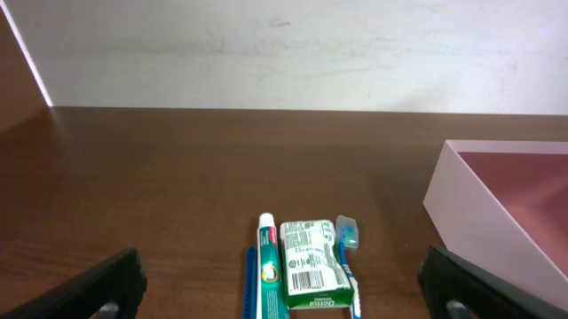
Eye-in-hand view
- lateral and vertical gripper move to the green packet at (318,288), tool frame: 2.8 cm right, then 12.5 cm down
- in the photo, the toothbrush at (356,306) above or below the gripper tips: below
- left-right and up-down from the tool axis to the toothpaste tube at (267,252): 1.6 cm left, then 13.0 cm down
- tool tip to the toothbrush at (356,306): 18.2 cm
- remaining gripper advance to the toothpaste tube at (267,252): 14.0 cm
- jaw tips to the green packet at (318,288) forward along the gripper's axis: 9.4 cm
